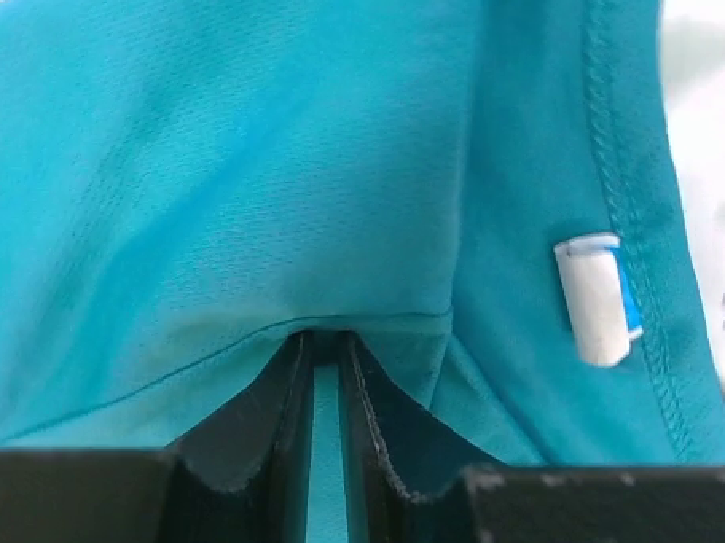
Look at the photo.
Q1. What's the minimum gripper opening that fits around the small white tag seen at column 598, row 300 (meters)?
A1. 0.012 m

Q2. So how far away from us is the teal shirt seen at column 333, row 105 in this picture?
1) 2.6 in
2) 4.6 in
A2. 2

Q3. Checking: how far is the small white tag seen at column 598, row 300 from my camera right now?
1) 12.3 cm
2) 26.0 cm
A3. 1

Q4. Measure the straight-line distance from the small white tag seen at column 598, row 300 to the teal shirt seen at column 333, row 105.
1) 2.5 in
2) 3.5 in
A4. 1

